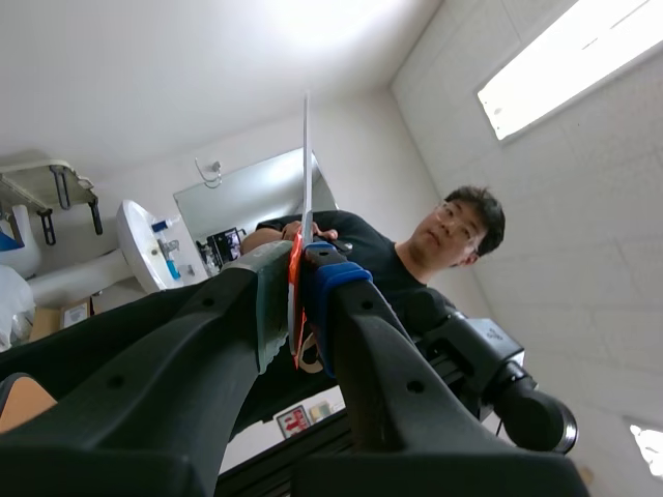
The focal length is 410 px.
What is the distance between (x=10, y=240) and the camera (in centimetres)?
177.6

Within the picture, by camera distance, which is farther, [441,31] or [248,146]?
[248,146]

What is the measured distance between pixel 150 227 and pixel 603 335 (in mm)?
2355

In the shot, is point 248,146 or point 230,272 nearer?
point 230,272

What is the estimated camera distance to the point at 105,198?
2.235m

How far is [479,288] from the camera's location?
8.720 ft

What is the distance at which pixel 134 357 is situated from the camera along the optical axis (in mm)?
68

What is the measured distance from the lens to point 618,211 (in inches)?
59.46

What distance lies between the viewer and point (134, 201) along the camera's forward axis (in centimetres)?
227.4

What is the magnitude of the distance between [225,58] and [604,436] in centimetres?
269.0

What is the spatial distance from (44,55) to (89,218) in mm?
1137

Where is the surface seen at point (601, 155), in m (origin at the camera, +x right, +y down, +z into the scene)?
(0.969, -0.333, 1.471)

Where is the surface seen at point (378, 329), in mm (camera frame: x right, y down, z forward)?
(8, 17, 81)

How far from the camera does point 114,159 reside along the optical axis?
6.789 ft

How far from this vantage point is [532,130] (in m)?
1.695

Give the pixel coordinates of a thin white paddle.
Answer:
(308, 167)

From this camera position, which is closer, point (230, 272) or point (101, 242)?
point (230, 272)

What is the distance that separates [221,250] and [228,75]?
1.332 metres
